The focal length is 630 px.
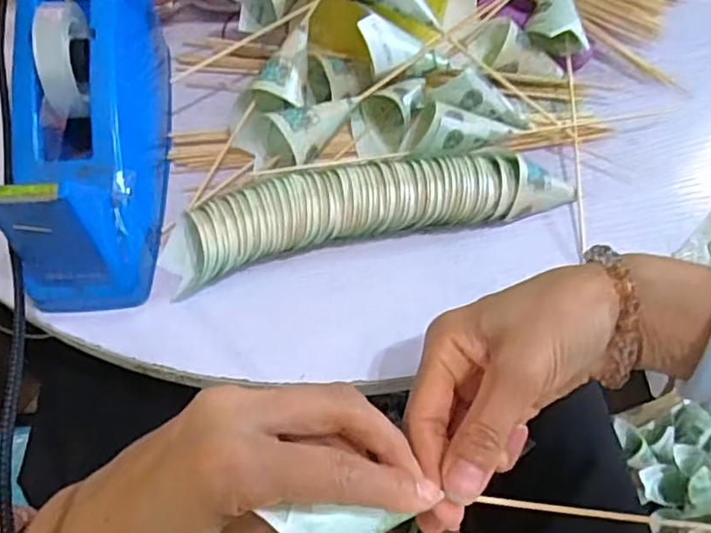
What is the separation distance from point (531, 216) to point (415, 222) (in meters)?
0.08

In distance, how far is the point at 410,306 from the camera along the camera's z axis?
0.39 meters

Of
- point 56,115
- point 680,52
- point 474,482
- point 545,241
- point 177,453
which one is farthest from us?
point 680,52

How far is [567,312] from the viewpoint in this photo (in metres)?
0.27

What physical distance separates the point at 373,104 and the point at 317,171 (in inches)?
3.10

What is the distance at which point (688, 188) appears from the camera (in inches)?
17.04

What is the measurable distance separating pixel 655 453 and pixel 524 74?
0.50m

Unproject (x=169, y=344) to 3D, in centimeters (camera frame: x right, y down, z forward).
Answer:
(-10.9, 4.6, 36.6)

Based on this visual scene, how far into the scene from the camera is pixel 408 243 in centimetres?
40.4

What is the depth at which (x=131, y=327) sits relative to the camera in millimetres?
370

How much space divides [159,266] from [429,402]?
195mm

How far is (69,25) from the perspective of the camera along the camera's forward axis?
1.144 ft

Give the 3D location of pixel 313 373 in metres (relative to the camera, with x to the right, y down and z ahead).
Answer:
(-0.024, 0.062, 0.362)

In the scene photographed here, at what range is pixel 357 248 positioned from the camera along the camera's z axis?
1.318 ft

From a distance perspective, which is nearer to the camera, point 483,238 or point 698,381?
point 698,381

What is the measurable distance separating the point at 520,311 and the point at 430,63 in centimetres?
21.9

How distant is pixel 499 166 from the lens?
390 mm

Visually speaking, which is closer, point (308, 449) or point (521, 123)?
point (308, 449)

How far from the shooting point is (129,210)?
0.35 m

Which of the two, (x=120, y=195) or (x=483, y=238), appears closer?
(x=120, y=195)

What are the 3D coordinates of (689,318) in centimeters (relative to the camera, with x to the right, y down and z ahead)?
(14.2, 2.2, 27.4)

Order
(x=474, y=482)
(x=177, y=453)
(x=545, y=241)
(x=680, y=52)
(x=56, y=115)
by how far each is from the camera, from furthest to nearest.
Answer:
(x=680, y=52) > (x=545, y=241) > (x=56, y=115) > (x=474, y=482) > (x=177, y=453)

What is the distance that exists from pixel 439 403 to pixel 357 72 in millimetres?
245
